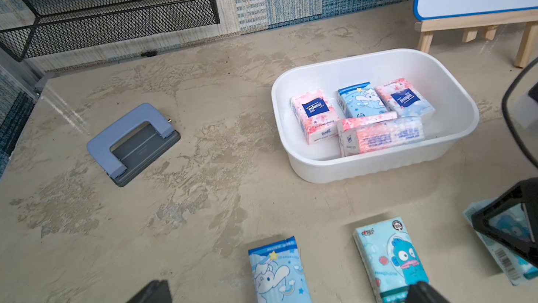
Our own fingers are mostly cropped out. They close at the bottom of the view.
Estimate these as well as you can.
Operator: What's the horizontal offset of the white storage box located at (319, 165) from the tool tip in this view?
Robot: right 3.1 cm
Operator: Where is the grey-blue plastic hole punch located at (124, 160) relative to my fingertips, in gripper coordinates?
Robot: left 23.0 cm, down 8.1 cm, forward 24.3 cm
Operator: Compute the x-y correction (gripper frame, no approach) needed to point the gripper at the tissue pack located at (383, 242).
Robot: right 9.6 cm, down 10.4 cm
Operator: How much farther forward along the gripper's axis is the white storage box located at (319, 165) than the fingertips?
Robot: about 16.7 cm
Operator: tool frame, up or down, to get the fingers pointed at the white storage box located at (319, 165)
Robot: down
